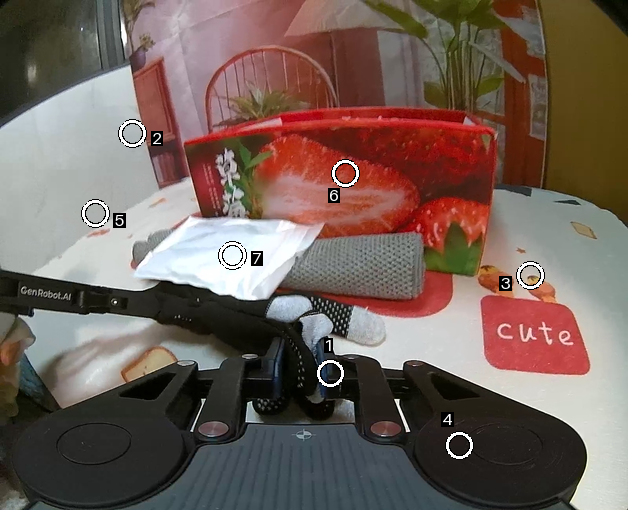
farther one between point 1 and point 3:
point 3
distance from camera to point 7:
0.252 metres
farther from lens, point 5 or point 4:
point 5
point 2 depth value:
1.020 metres
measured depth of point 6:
0.237 metres
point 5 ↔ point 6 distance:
1.273 metres
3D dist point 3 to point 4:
0.264 metres
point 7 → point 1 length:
0.179 metres
